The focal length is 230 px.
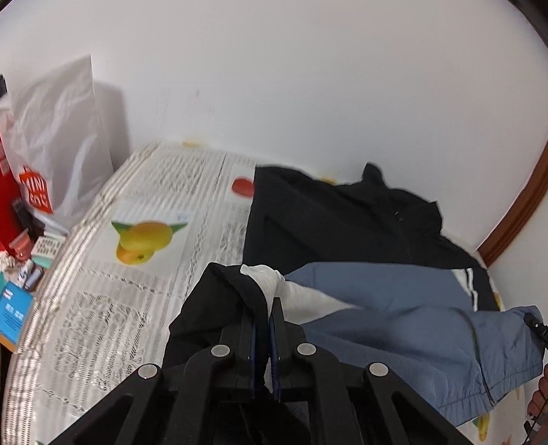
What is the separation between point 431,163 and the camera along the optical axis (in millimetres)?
384

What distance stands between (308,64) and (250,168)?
191 mm

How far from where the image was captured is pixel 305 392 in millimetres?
59

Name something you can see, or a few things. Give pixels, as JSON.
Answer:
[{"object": "white bag", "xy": [55, 133]}]

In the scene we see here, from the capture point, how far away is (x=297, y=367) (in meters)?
0.068

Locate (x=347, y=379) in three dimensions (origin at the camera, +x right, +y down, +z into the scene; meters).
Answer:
(0.025, 0.051, 0.062)

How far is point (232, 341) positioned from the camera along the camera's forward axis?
77mm

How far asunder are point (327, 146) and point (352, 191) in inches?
3.56

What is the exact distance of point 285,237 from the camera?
244 millimetres

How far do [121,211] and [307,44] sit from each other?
338 millimetres

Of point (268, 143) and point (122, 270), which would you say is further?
point (268, 143)

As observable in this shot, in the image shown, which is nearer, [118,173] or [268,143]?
[118,173]

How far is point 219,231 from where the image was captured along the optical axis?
25.2 cm

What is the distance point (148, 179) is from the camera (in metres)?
0.277

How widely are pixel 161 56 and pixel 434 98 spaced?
1.502 ft

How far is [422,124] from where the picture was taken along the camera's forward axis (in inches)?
13.24

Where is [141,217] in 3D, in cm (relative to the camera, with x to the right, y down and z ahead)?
(-14.5, -0.8, 22.9)

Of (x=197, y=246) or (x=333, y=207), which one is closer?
(x=197, y=246)
